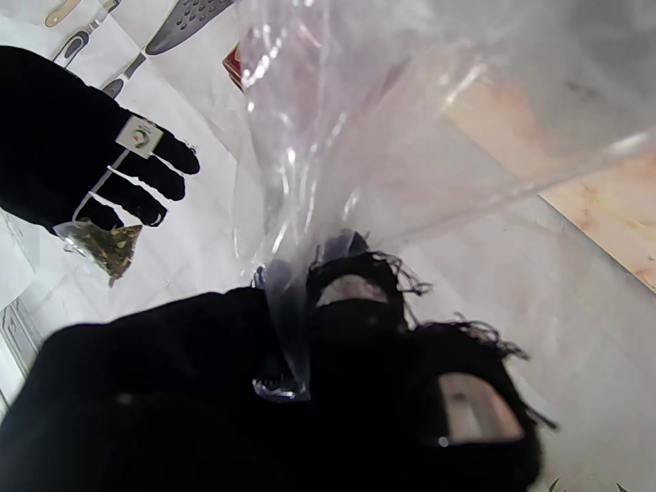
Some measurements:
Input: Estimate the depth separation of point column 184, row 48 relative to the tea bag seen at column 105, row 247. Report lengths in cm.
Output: ~30.9 centimeters
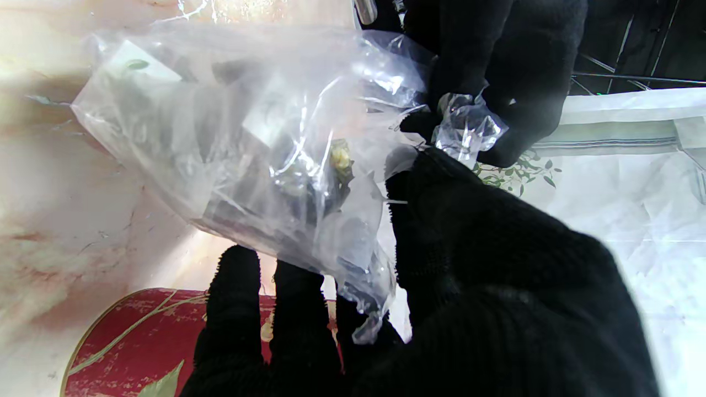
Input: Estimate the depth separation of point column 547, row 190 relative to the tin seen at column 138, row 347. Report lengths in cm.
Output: ~46.8 centimeters
